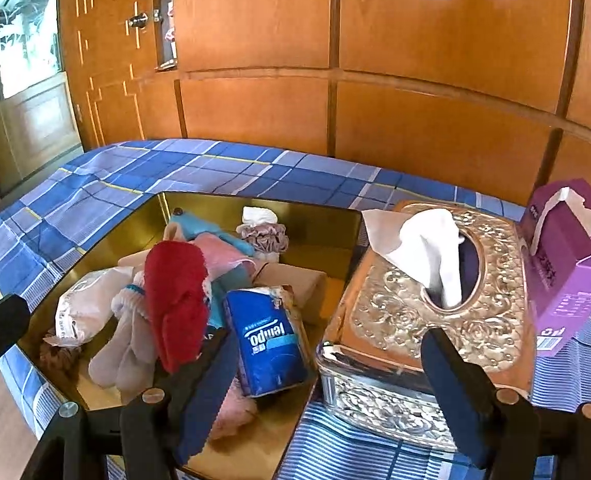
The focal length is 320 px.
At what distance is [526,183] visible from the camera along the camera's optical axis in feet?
1.385

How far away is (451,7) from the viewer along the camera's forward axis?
33.0cm

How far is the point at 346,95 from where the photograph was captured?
49.8cm

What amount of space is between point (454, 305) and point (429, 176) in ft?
1.349

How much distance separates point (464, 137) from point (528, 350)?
16.38 inches

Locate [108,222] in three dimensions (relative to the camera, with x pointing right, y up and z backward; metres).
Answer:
(-0.302, 0.029, -0.444)

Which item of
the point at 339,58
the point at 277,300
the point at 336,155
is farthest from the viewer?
the point at 336,155

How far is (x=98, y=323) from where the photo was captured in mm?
227

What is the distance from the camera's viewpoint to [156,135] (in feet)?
2.578

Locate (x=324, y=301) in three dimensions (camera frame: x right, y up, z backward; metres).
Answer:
(0.027, -0.058, -0.297)

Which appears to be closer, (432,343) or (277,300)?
(432,343)

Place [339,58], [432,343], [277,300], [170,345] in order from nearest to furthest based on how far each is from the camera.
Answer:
1. [432,343]
2. [170,345]
3. [277,300]
4. [339,58]

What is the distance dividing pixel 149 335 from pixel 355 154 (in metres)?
0.460

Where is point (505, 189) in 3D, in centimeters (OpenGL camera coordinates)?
(35.3, 8.9, -44.9)

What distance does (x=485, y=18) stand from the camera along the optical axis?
0.314 meters

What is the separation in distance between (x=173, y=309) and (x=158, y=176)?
1.400 ft

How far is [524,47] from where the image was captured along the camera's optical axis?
0.307 m

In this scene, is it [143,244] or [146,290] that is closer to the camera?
[146,290]

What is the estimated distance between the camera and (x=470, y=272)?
0.170 meters

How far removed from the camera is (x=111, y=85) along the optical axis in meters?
1.263

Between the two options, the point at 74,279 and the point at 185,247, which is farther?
the point at 74,279

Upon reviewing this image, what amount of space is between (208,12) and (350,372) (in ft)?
2.208

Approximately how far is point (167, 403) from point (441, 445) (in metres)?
0.173
